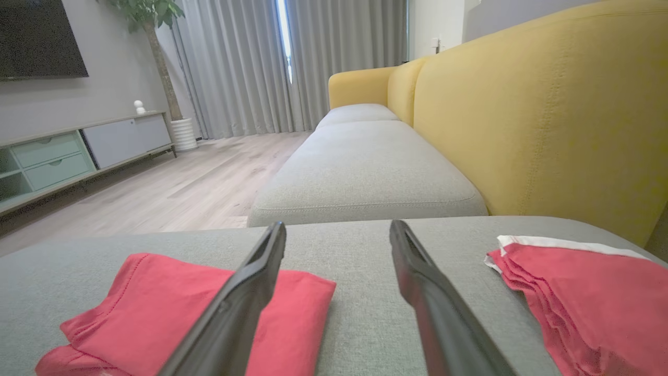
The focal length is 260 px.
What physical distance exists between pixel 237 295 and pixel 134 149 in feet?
9.424

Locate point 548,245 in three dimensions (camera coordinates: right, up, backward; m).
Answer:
(0.222, -0.038, -0.260)

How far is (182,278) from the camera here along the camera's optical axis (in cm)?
23.3

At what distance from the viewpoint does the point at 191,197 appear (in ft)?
5.424

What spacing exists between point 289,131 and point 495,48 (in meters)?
3.326

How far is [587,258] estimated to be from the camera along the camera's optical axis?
238 millimetres

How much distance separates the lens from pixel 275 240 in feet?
0.320

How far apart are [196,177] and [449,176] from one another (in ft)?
6.535

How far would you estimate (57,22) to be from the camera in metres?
1.815

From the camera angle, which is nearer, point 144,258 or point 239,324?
point 239,324

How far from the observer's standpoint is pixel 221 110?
3.614 m

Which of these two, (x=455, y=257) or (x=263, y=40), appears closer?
(x=455, y=257)

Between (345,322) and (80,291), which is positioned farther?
(80,291)

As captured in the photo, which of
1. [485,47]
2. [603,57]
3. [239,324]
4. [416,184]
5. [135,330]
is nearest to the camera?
[239,324]

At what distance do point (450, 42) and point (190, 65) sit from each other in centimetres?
330.8

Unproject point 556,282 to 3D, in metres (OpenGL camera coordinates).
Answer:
(0.179, -0.060, -0.201)

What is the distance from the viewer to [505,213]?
0.541 metres

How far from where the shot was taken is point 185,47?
10.771 feet

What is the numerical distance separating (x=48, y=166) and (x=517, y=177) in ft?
8.223

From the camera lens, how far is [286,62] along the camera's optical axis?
329.4 centimetres

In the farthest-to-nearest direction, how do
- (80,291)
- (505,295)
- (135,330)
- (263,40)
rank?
1. (263,40)
2. (80,291)
3. (505,295)
4. (135,330)

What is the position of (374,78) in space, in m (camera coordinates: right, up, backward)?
(0.393, 1.266, -2.475)

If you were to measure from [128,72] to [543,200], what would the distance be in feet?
11.752
